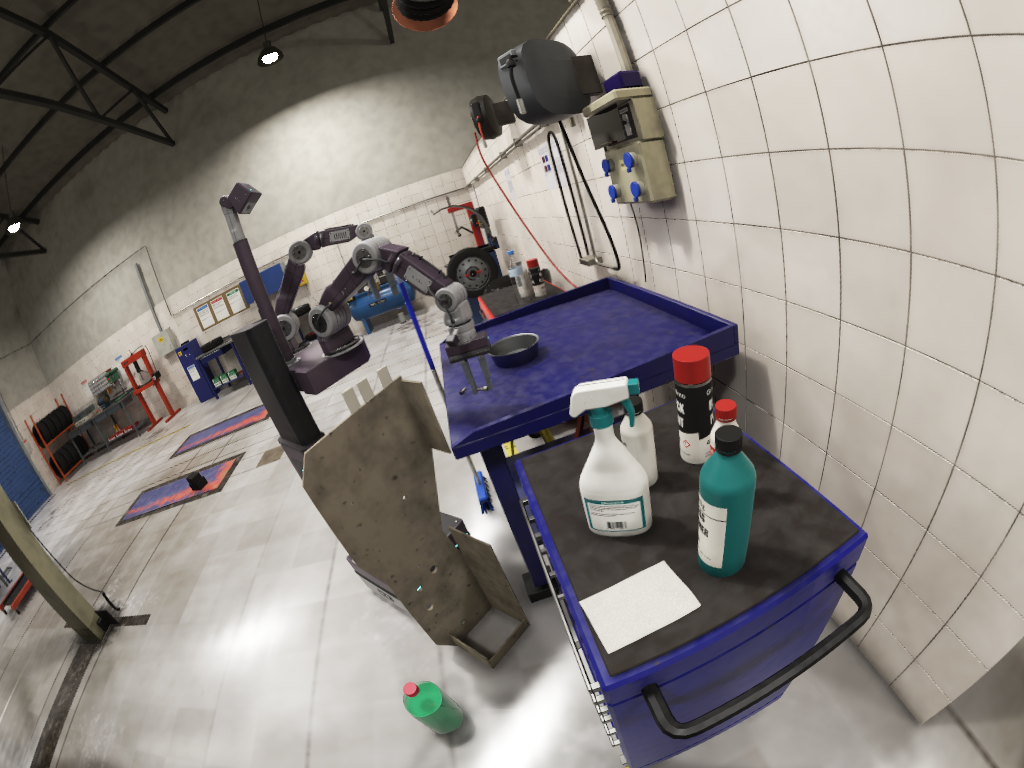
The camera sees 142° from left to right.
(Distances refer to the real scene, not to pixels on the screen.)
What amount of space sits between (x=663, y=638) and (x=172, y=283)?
9060 mm

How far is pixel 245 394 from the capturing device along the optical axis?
19.441ft

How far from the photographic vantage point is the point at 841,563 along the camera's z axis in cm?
43.7

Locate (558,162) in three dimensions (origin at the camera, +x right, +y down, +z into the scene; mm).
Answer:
(275, -1309, 2201)

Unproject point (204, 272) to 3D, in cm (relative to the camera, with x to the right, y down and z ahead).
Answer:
(-578.2, -209.6, 610.3)

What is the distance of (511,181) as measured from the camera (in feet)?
11.42

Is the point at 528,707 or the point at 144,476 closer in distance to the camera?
the point at 528,707

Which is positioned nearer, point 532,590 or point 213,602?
point 532,590

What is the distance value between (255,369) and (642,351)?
122.7 centimetres

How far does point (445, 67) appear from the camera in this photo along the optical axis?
5692 millimetres

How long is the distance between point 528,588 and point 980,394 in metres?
1.56

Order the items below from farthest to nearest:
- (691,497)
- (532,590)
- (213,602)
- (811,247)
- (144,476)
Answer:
(144,476), (213,602), (532,590), (811,247), (691,497)

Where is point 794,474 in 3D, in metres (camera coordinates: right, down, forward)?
(0.498, 0.160, 0.602)

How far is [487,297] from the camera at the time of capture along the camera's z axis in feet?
8.72

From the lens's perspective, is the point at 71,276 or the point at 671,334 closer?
the point at 671,334

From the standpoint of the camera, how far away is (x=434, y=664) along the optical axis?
1.32 metres

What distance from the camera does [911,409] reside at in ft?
1.97

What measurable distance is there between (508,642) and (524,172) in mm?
3094

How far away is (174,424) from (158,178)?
475.9cm

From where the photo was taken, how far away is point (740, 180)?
92.5cm

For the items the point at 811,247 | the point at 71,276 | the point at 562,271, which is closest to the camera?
the point at 811,247

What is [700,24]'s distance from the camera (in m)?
0.73

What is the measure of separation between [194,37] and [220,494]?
23.333 feet
